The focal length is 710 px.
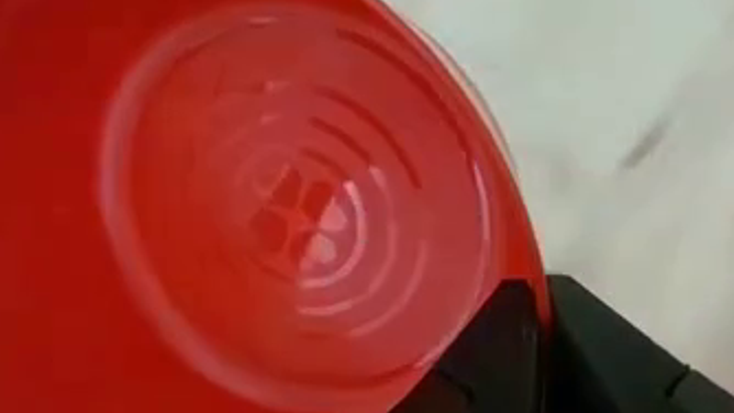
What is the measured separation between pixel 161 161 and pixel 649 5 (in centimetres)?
19.0

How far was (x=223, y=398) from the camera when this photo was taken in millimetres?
145

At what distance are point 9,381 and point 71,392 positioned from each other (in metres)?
0.010

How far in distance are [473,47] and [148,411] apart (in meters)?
0.168

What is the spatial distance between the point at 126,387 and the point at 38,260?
0.029 meters

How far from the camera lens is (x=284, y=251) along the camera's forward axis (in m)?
0.140

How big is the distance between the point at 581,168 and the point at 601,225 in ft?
0.071

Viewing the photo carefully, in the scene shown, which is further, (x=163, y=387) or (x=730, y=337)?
(x=730, y=337)

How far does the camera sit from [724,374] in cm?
24.1

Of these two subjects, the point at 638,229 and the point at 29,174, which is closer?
the point at 29,174

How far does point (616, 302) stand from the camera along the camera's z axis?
24.5cm

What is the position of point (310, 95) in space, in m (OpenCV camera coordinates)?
(-0.010, -0.020, 0.130)

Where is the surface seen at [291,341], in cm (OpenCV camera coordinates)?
(-1.4, 2.6, 14.3)

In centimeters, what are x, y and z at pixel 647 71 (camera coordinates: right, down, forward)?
(10.2, -4.9, 24.8)

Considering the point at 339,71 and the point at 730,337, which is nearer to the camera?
the point at 339,71

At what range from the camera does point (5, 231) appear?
0.139m

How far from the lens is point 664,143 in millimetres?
246

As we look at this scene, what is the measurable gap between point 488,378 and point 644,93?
0.206 metres

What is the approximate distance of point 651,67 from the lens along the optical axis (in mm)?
248

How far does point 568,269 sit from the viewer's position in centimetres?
24.7

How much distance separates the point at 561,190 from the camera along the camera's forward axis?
0.249 m
